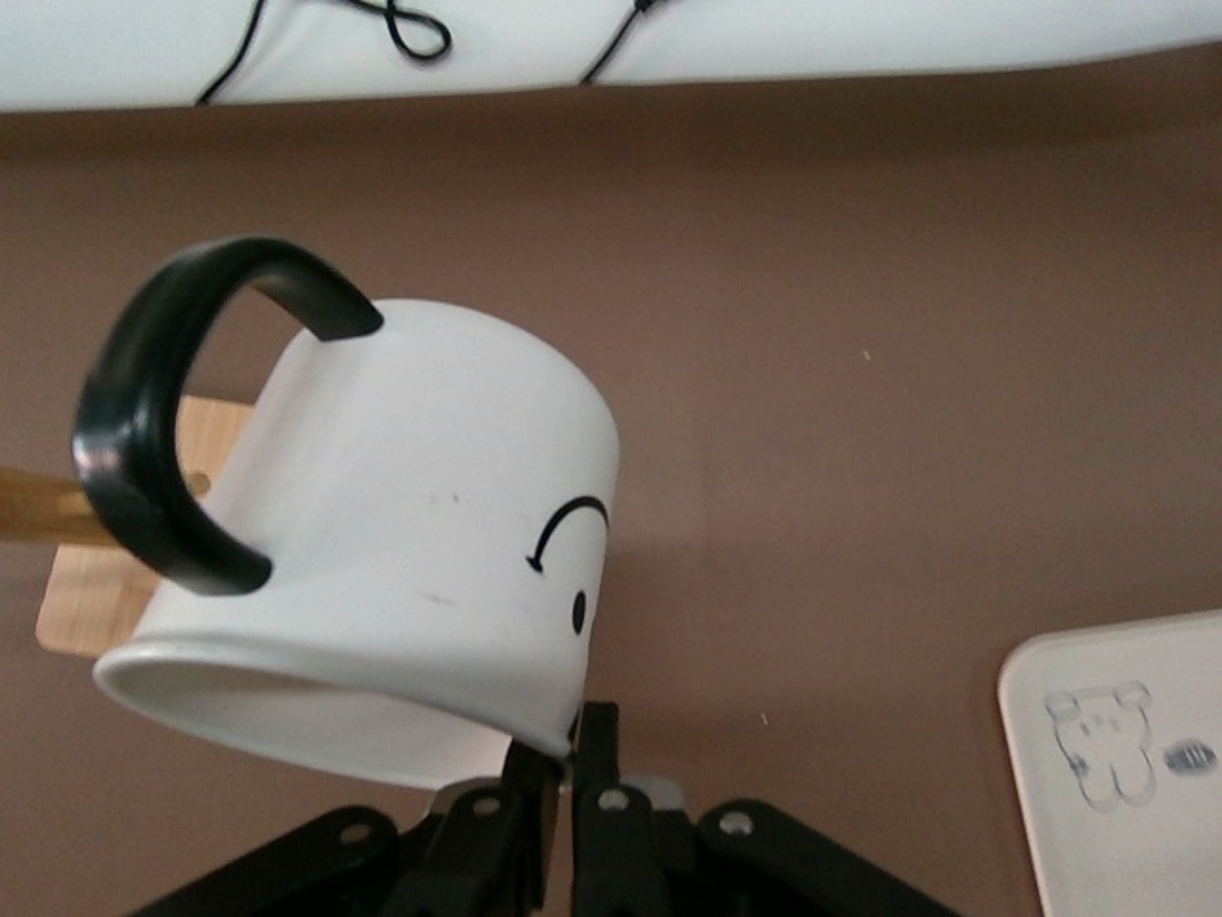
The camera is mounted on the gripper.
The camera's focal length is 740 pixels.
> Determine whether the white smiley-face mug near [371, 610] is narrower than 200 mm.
yep
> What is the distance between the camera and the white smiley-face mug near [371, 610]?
about 117 mm
